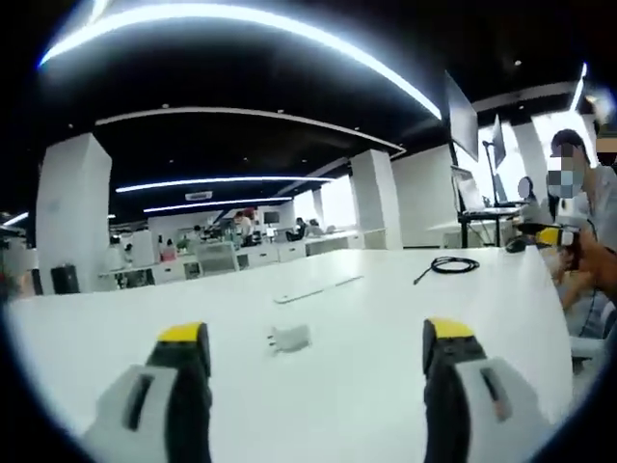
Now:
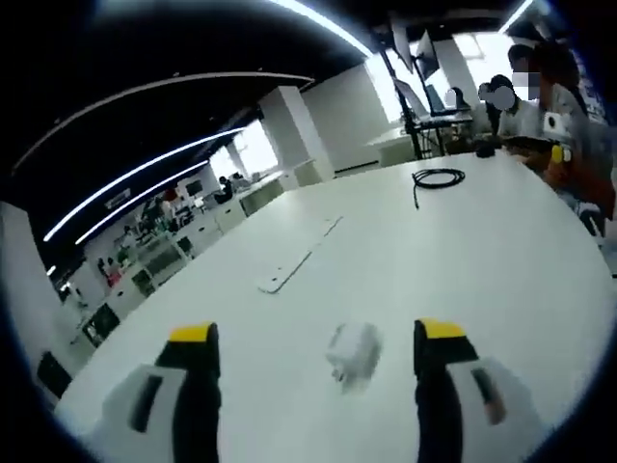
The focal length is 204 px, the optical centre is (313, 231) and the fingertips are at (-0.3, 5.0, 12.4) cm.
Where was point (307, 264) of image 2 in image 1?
[312, 295]
